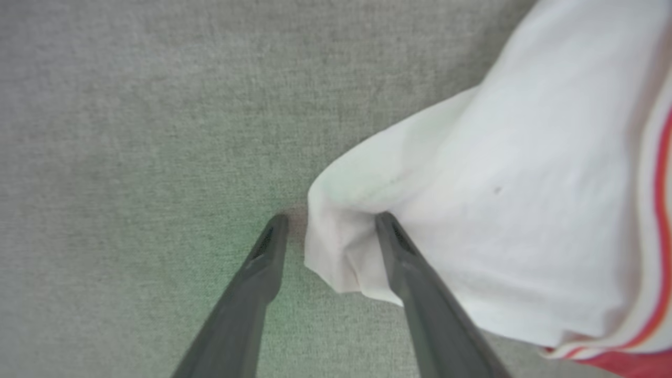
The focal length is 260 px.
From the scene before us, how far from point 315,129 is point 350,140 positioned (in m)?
0.013

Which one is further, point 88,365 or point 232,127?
point 88,365

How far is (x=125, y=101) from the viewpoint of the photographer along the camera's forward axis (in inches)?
3.55

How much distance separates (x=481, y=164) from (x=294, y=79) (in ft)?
0.228

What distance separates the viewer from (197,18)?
0.084m

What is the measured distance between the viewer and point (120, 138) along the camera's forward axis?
0.093 metres

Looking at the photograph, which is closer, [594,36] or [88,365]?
[594,36]

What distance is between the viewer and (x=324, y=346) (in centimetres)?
11.4

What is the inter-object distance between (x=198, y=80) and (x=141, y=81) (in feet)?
0.069

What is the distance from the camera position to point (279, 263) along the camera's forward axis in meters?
0.080

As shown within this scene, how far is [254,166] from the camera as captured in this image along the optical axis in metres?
0.093

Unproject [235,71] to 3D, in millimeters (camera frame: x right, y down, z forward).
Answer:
(-33, -37, 86)

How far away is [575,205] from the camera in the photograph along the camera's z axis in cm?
8.9

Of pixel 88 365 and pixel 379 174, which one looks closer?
pixel 379 174

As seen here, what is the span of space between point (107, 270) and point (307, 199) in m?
0.091

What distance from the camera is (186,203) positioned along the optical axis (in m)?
0.097

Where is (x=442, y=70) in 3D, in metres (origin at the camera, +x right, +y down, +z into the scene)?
(0.036, -0.037, 0.084)

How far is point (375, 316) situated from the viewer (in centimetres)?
10.9

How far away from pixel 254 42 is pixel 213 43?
14 mm

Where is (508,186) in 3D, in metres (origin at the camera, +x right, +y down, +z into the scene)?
(0.061, 0.002, 0.088)

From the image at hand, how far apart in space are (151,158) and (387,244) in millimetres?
90
